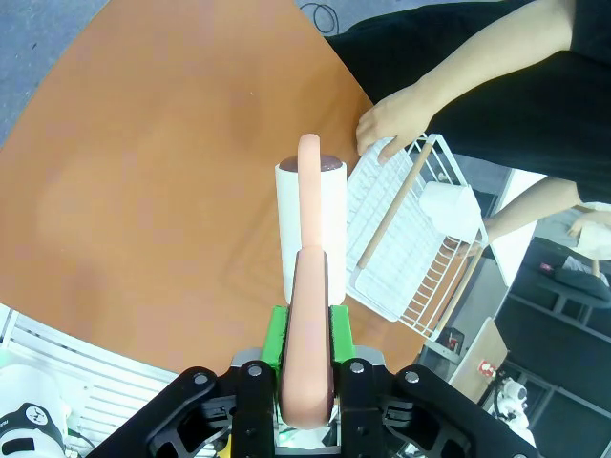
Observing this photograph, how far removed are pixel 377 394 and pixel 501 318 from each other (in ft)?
16.617

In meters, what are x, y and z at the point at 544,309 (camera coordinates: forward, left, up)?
(3.812, -3.238, -1.012)

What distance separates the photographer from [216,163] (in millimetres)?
476

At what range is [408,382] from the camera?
0.099 m

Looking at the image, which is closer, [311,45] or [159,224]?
[159,224]

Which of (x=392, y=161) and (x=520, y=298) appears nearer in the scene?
(x=392, y=161)

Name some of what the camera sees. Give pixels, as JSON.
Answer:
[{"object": "lint roller", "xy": [309, 218]}]

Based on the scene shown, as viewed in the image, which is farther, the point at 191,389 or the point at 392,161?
the point at 392,161

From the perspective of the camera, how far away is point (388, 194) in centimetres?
71.7

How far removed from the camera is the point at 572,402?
9.636 ft

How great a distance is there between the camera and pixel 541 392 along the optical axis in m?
3.313

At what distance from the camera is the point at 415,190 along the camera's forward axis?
775mm

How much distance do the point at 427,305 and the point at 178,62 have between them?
0.924 metres

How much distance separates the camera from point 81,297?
1.311 ft

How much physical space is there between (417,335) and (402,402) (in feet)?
3.321

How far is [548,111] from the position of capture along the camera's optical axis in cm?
45.8

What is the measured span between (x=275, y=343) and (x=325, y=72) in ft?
1.716

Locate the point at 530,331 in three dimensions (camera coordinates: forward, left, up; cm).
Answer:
(383.0, -302.6, -130.0)
